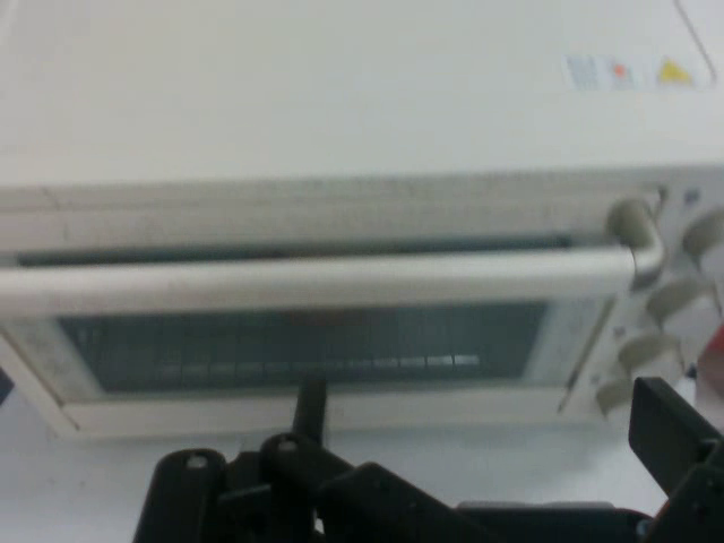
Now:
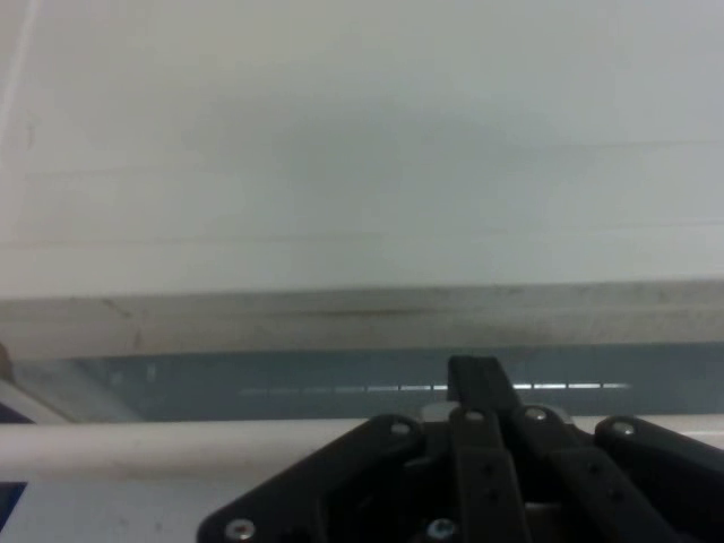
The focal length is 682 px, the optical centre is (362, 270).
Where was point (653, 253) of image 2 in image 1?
[403, 161]
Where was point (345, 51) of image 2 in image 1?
[222, 52]
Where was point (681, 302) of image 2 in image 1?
[424, 195]
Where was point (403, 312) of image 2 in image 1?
[247, 203]
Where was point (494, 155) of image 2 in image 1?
[312, 110]
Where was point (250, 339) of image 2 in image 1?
[145, 230]
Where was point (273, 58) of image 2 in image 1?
[172, 55]
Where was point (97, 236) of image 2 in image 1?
[41, 153]
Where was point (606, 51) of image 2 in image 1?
[391, 55]
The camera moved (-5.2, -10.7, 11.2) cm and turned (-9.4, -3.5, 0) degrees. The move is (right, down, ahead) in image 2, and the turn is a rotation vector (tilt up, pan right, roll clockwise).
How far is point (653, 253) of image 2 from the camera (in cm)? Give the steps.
In image 1: (403, 161)
Lens distortion: small
Corrected for the turn = (403, 161) rotated by (9.4, 3.5, 0) degrees = (448, 41)
Disparity in y = 41 - 253 = -212 px
Pixels from centre = 41 - 270 = -229 px
Depth = (focal length * move down - pixels from centre * move ahead) / disparity = (682 * (-10.7) - (-229) * 11.2) / (-212) = (-7297.4 - (-2564.8)) / (-212) = -4732.6 / (-212) = 22.3 cm
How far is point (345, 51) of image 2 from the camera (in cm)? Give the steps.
In image 1: (222, 52)
Lens distortion: small
Corrected for the turn = (222, 52) rotated by (9.4, 3.5, 0) degrees = (257, -76)
Disparity in y = -76 - 51 = -127 px
Pixels from centre = -76 - 270 = -346 px
Depth = (focal length * move down - pixels from centre * move ahead) / disparity = (682 * (-10.7) - (-346) * 11.2) / (-127) = (-7297.4 - (-3875.2)) / (-127) = -3422.2 / (-127) = 26.9 cm
